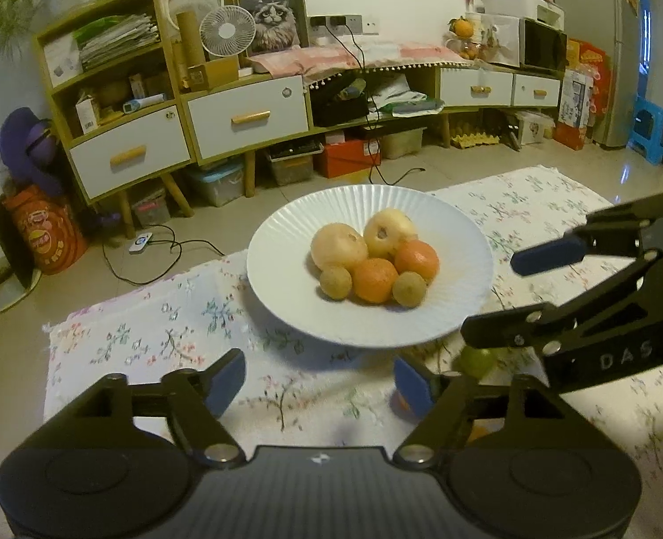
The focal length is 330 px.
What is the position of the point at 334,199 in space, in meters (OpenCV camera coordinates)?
(0.003, -0.074, 0.345)

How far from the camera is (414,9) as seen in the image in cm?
108.8

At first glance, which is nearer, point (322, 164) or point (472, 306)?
point (472, 306)

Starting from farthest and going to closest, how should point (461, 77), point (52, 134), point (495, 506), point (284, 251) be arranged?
1. point (461, 77)
2. point (52, 134)
3. point (284, 251)
4. point (495, 506)

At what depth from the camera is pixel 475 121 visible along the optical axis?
1.392 meters

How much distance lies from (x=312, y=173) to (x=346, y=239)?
3.182ft

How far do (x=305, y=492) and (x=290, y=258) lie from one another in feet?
0.835

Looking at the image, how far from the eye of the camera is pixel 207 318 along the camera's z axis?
0.273 metres

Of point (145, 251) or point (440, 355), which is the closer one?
point (440, 355)

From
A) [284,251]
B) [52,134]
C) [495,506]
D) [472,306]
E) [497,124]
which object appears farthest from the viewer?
[497,124]

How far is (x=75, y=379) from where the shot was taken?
8.75 inches

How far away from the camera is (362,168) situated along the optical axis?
1183 mm

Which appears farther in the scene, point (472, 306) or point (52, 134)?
point (52, 134)

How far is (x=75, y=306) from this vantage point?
0.768m

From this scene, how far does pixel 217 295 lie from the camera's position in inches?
11.04

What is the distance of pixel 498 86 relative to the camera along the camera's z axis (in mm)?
1175

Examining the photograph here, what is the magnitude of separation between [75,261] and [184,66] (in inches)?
30.51

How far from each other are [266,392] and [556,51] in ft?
6.475

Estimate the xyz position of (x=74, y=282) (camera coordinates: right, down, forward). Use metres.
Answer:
(-0.851, 0.035, 0.850)

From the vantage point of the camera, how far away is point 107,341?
0.257 m

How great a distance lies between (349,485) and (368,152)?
47.68 inches

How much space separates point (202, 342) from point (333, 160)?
0.981 meters

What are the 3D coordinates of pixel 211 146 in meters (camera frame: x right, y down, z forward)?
(-0.365, -0.383, 0.921)
